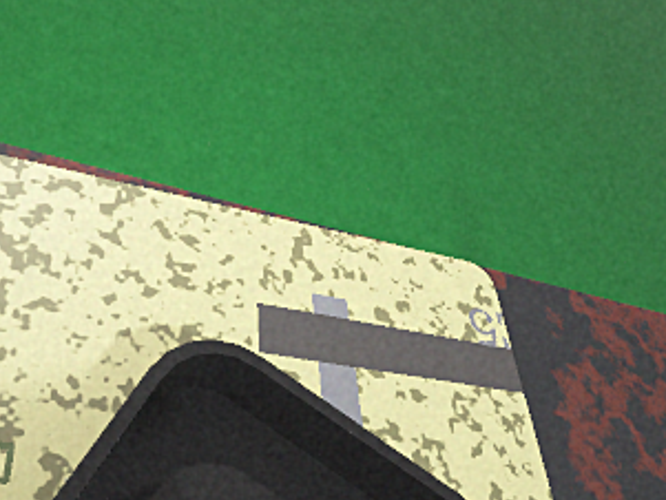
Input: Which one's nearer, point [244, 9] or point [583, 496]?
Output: Point [583, 496]
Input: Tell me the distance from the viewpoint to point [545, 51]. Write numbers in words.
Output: Two hundred ten centimetres
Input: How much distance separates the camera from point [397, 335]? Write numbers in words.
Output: Thirty centimetres
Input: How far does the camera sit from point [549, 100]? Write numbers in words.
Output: One hundred ninety-three centimetres
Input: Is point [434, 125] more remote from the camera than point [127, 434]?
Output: Yes
